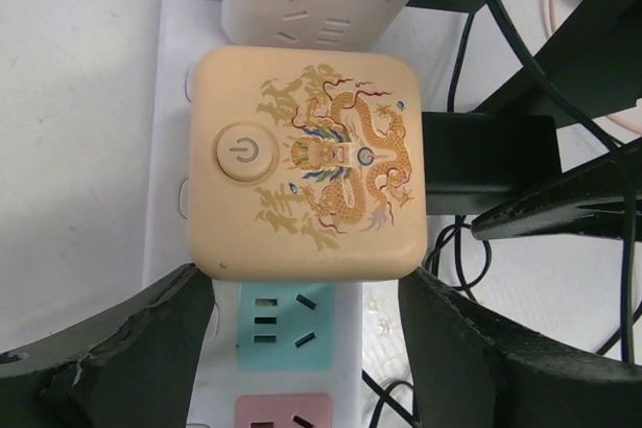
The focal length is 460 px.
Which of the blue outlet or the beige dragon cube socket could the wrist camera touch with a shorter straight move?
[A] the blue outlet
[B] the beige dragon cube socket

B

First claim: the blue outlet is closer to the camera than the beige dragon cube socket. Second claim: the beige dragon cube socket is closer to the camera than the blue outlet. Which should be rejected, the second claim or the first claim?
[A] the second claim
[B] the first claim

B

